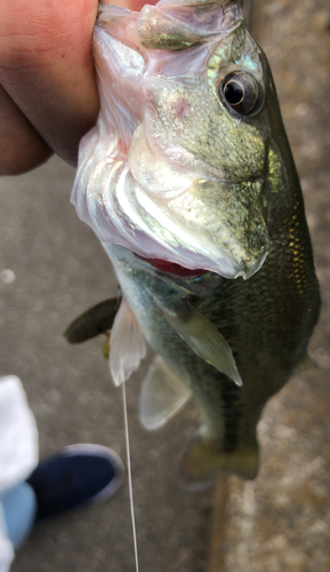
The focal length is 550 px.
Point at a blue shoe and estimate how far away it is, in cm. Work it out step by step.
Location: (75, 478)
Endpoints: (35, 495), (120, 460)
Span in pixels = √((120 - 35)² + (495 - 460)²) = 92 px
Real span ≈ 17.0 cm
Distance = focal length · real span / span in pixels = 550 · 17.0 / 92 = 101.6 cm
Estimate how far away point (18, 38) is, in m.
0.365
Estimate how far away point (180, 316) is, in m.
0.467
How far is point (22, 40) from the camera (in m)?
0.366
